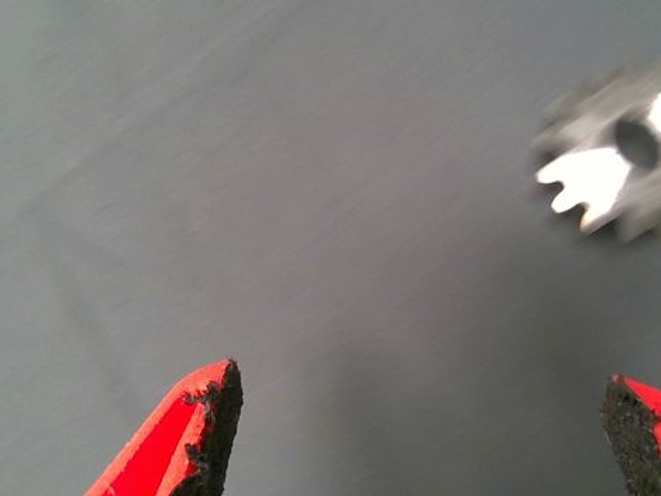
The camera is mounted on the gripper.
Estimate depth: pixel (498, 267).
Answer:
roughly 14.2cm
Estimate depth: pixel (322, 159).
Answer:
roughly 15.7cm
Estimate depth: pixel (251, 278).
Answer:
roughly 15.8cm
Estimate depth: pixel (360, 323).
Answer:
roughly 15.0cm
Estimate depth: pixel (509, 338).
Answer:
roughly 13.9cm
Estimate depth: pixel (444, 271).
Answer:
roughly 14.6cm
